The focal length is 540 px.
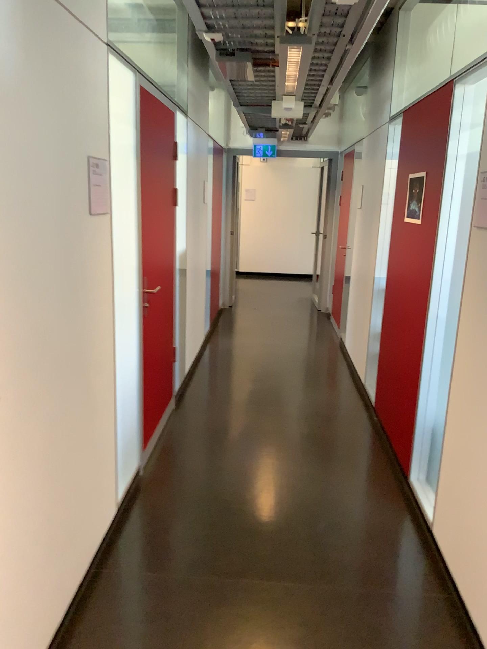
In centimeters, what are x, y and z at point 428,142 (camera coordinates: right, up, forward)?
(102, 96, 295)

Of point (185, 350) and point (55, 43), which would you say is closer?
point (55, 43)

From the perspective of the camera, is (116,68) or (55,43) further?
(116,68)

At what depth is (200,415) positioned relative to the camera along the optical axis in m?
3.98

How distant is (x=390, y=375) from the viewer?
3.47 metres

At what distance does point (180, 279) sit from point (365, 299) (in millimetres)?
1742

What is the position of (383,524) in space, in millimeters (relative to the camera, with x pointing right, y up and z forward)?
(700, -1034, 2689)

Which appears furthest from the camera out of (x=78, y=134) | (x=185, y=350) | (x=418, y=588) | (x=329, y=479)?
(x=185, y=350)

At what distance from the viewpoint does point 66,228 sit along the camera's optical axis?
1804mm

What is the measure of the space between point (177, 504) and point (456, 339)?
1.62 meters

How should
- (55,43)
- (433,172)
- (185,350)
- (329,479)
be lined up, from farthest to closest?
1. (185,350)
2. (329,479)
3. (433,172)
4. (55,43)

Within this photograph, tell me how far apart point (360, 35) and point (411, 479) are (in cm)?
229

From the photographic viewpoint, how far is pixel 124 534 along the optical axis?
2.54 metres

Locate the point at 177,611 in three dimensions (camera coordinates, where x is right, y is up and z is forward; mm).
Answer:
(-253, -1145, 2104)

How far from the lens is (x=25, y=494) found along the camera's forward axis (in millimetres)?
1564

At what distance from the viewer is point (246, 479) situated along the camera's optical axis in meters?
3.09

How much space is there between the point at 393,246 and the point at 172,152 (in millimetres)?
1598

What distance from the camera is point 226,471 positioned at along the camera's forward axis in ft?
10.4

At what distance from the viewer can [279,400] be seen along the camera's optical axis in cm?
431

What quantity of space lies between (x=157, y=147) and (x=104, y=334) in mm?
1448

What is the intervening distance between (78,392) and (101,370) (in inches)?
10.6

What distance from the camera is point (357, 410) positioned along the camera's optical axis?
4.16 m

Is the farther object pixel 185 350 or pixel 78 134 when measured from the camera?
pixel 185 350
